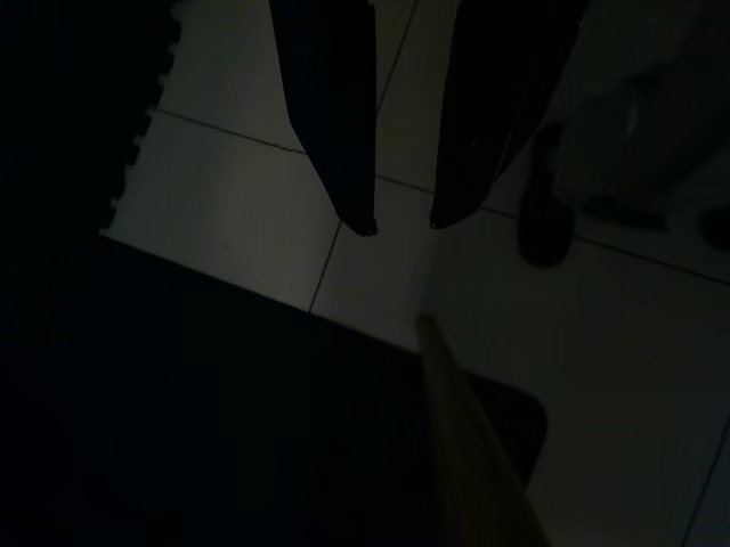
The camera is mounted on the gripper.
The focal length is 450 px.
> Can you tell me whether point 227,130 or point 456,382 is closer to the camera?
point 456,382
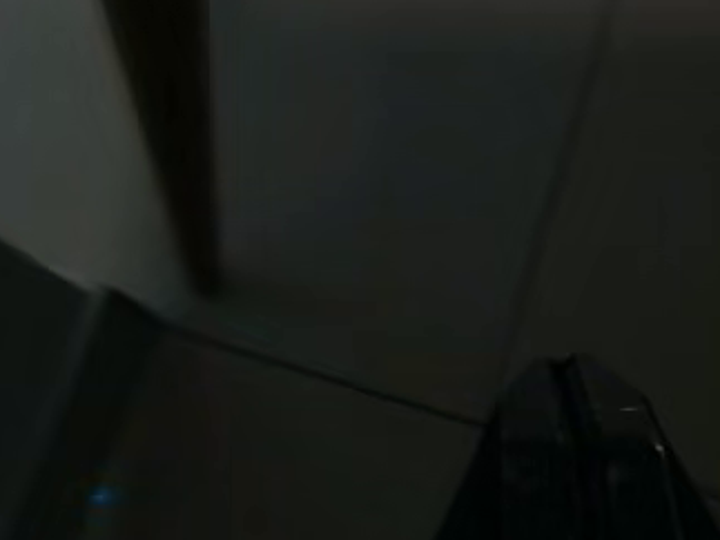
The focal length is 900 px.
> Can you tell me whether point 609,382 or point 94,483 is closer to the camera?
point 609,382
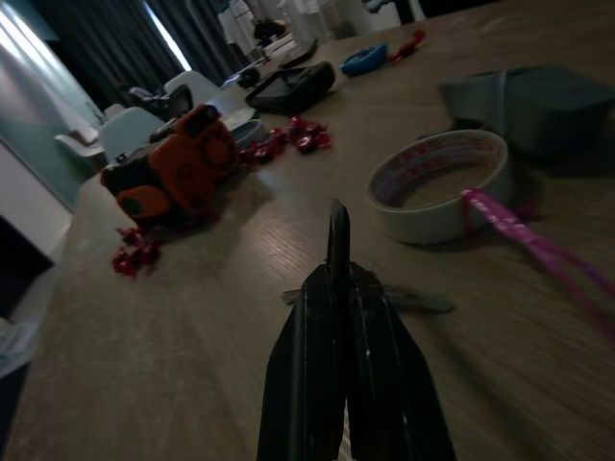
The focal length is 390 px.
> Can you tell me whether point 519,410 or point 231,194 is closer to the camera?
point 519,410
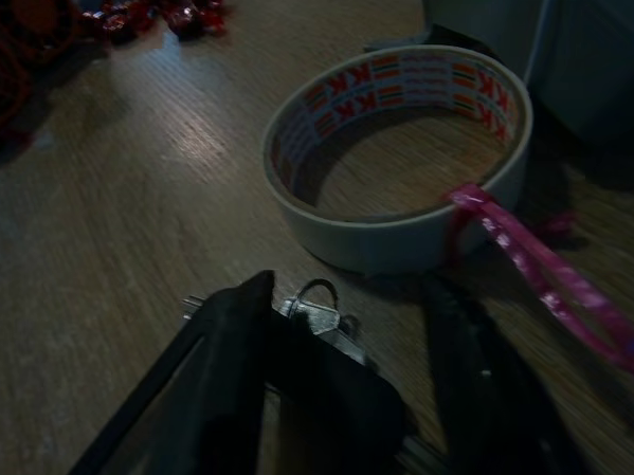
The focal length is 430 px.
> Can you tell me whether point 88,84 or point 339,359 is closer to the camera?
point 339,359
